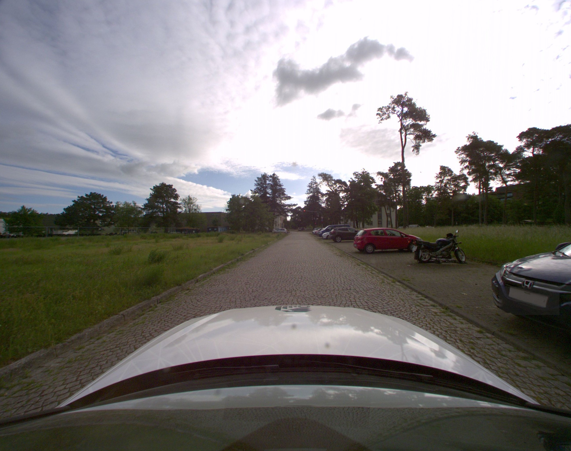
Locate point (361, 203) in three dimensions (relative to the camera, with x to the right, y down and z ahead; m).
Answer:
(19.00, -5.31, 53.11)

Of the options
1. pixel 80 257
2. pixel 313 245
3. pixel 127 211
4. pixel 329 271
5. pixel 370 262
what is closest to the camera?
pixel 329 271

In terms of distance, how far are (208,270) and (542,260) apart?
833 cm

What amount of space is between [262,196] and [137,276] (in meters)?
71.8

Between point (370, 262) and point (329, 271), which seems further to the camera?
point (370, 262)

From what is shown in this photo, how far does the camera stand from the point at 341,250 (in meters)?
15.1

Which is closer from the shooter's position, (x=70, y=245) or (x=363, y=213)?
(x=70, y=245)

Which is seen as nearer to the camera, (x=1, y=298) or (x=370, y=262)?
(x=1, y=298)

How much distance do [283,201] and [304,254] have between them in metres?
68.2

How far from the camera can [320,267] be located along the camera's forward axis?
8154 millimetres

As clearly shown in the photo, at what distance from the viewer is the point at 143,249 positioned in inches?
677

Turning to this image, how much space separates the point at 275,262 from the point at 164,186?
83530mm

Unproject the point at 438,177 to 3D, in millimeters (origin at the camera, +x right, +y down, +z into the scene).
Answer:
(51727, -15971, 71152)

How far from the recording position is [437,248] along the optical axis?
27.6ft

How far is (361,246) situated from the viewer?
12418 millimetres

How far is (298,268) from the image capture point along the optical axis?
7.99m

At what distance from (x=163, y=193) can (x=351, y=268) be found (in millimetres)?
82828

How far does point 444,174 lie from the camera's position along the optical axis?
72024 mm

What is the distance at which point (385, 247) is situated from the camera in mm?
12269

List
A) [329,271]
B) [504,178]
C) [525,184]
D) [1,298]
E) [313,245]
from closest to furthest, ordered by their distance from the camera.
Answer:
1. [1,298]
2. [329,271]
3. [313,245]
4. [504,178]
5. [525,184]

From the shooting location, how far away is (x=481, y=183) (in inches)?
1705

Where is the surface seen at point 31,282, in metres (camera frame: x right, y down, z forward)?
(-5.84, 1.30, 5.08)

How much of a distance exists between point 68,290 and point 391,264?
9997 millimetres
